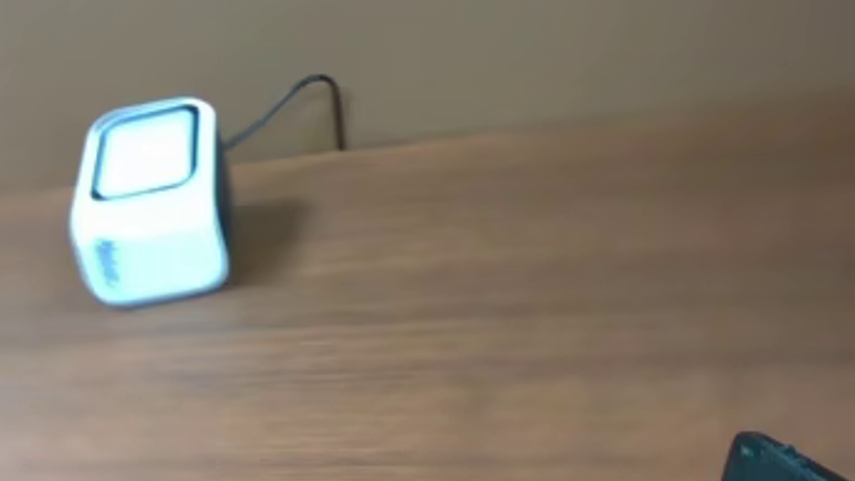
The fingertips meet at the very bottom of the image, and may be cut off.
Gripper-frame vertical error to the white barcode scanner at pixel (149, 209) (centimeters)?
down by 15.0 cm

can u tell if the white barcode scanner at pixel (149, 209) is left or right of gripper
left

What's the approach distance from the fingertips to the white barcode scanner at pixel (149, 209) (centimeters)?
36.1 cm

